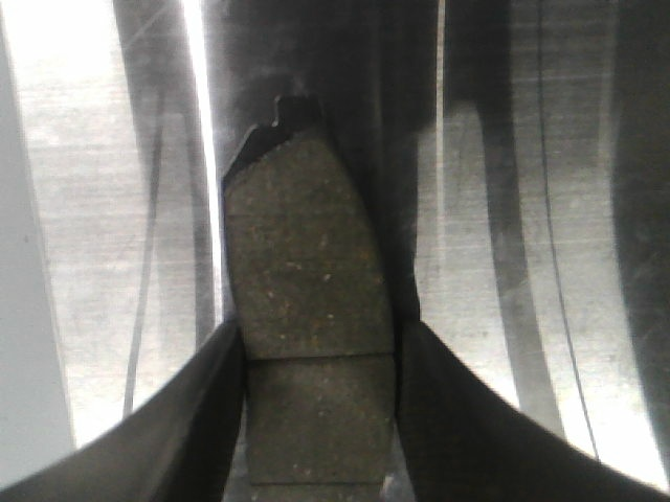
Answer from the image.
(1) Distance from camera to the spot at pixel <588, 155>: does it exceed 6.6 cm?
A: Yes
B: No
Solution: A: Yes
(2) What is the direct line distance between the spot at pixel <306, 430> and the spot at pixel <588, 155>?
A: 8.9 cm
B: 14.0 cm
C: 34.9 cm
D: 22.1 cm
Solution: A: 8.9 cm
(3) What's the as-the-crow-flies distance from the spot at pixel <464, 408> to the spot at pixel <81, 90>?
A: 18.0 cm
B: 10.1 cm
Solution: B: 10.1 cm
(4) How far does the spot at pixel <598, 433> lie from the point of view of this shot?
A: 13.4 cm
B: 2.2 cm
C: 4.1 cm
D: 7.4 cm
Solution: A: 13.4 cm
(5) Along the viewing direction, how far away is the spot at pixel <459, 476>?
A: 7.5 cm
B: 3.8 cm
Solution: A: 7.5 cm
